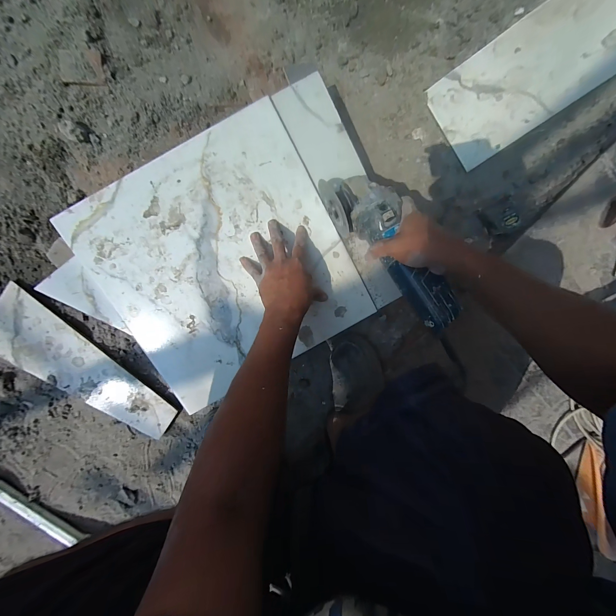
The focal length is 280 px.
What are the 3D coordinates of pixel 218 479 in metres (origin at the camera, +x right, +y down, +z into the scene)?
(-0.079, 0.151, 0.244)

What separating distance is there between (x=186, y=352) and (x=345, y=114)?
0.542m

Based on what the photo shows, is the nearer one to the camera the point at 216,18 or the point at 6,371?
the point at 216,18

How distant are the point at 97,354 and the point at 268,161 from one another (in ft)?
1.648

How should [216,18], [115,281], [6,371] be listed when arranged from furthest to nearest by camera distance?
1. [6,371]
2. [216,18]
3. [115,281]

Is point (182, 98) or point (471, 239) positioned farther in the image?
point (471, 239)

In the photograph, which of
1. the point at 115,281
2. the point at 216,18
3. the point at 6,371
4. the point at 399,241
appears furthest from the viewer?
the point at 6,371

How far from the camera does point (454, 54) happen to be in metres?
0.513

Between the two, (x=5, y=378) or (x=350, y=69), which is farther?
(x=5, y=378)

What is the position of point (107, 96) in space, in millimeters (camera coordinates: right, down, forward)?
(-371, -392, 512)

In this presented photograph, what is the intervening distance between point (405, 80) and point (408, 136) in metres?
0.100

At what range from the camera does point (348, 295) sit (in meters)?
0.505

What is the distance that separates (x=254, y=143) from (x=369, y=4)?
373 millimetres

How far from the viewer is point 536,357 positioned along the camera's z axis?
307 millimetres

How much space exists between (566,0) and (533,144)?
0.677ft

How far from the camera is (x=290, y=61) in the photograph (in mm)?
509

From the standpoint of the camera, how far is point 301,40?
1.634 feet

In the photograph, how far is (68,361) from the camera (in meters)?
0.568

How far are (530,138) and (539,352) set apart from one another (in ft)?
1.556

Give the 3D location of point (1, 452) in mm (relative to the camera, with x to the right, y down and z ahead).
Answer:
(-683, 322, 616)

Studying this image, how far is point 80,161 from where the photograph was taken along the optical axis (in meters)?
0.526

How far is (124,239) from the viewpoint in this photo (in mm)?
456

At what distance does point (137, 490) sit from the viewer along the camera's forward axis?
635mm
